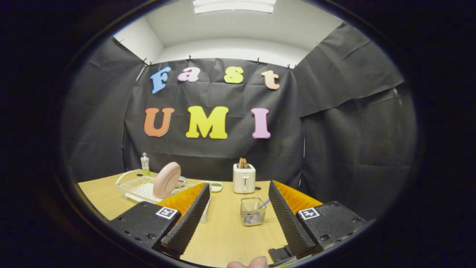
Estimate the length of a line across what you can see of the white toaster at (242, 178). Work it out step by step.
True span ~ 12.3 cm
Edges: (232, 178), (255, 178)
Apparent span = 255 - 232 = 23 px
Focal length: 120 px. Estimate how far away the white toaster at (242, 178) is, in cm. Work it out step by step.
Depth = focal length * true span / apparent span = 120 * 12.3 / 23 = 64.2 cm
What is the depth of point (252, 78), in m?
1.103
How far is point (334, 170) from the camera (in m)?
0.618
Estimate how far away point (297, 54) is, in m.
1.166
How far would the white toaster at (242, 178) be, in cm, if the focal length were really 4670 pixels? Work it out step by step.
Depth = focal length * true span / apparent span = 4670 * 12.3 / 23 = 2497.4 cm
